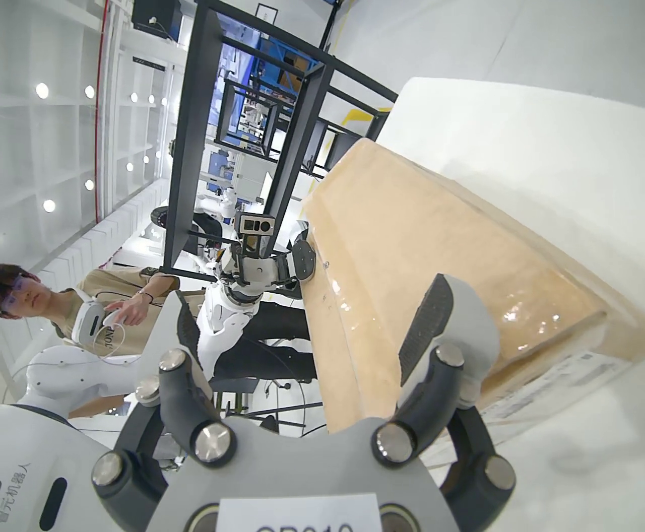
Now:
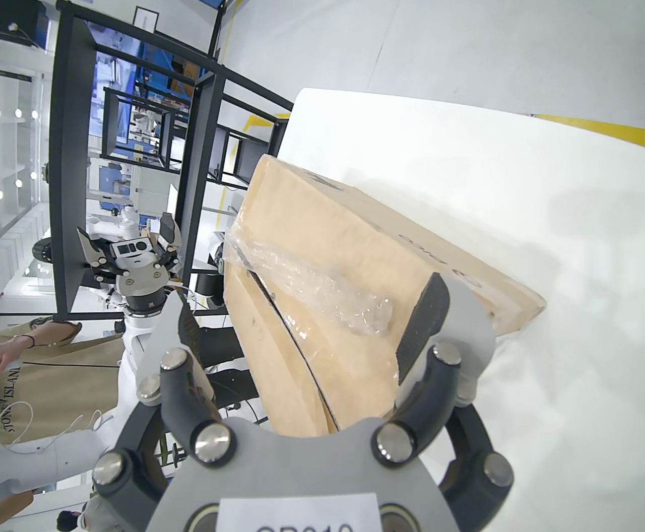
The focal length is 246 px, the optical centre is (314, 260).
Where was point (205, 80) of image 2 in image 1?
[314, 71]
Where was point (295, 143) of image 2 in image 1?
[395, 132]
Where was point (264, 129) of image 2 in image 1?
[362, 123]
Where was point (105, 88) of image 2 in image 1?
[225, 80]
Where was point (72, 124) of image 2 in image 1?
[197, 109]
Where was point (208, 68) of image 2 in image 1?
[319, 59]
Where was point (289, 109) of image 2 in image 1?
[393, 100]
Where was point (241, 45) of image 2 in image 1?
[350, 39]
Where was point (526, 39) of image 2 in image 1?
out of view
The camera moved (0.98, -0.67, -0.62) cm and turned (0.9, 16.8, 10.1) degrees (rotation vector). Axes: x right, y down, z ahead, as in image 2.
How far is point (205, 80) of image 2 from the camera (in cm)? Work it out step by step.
Same point in image 1: (314, 71)
Lens distortion: too large to triangulate
Depth by eye ≈ 71.4 cm
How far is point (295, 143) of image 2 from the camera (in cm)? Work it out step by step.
Same point in image 1: (395, 132)
Lens distortion: small
Without the rotation = (395, 132) rotated by (-0.9, -16.8, -10.1) degrees = (298, 136)
Disparity in y = 136 - 143 = -7 px, too small to triangulate
Depth by eye ≈ 53.0 cm
